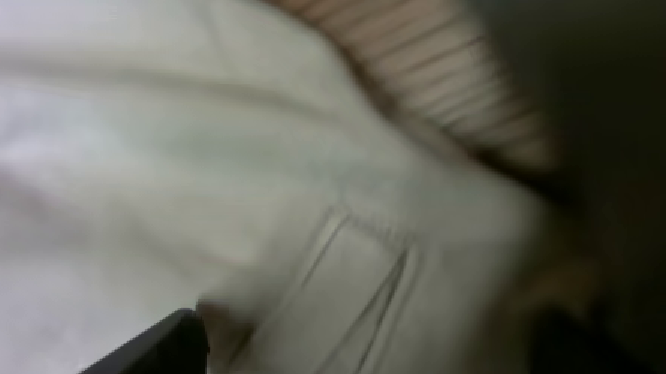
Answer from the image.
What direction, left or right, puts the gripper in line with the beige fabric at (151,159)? Left, that's it.
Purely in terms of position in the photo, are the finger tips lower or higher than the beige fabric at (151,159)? In the photo, the finger tips appear lower than the beige fabric at (151,159).
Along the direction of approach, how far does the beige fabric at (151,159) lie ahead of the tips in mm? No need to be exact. The beige fabric at (151,159) is 43 mm ahead.
